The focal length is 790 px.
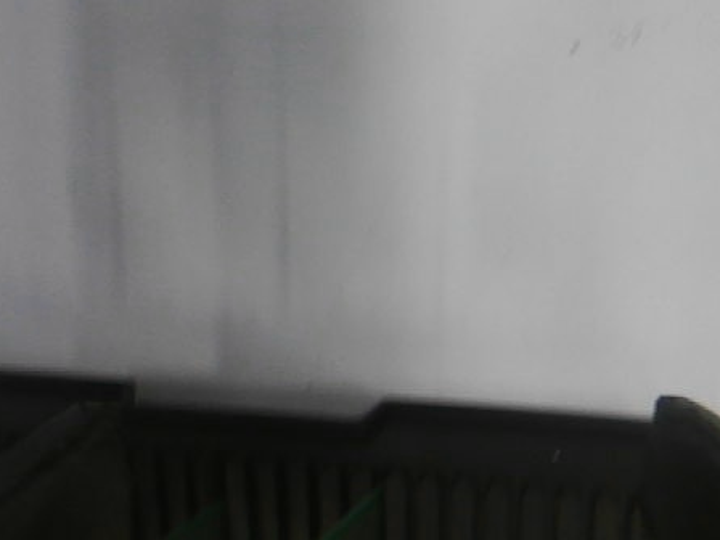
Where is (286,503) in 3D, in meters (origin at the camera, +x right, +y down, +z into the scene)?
(-0.021, 0.069, 0.232)

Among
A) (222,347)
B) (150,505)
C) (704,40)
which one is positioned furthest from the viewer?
(222,347)

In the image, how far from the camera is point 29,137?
0.27m

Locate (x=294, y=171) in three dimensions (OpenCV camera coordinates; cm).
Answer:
(-2.1, -3.1, 25.0)

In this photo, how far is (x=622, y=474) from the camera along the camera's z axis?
0.22m

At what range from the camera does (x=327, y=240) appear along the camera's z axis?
0.25m

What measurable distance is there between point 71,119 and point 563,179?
0.521 ft

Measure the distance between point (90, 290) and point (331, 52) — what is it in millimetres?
114

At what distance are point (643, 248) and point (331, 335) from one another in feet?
0.33

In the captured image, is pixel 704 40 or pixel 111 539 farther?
pixel 704 40

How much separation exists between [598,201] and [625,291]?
28mm

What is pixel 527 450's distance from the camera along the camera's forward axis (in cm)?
23.1

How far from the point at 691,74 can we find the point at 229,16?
138 millimetres

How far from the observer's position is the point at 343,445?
23.6 centimetres

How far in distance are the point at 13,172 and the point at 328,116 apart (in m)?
0.11

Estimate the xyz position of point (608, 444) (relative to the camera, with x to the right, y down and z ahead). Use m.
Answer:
(0.075, 0.052, 0.236)

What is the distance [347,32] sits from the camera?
0.24 m

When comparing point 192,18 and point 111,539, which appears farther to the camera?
point 192,18

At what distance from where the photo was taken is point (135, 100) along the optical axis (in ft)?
0.84

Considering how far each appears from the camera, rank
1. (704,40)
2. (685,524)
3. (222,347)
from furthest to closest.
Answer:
(222,347)
(704,40)
(685,524)

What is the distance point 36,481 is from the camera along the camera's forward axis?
0.282 feet

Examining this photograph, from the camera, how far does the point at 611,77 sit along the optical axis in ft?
0.74

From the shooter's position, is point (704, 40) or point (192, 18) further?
point (192, 18)
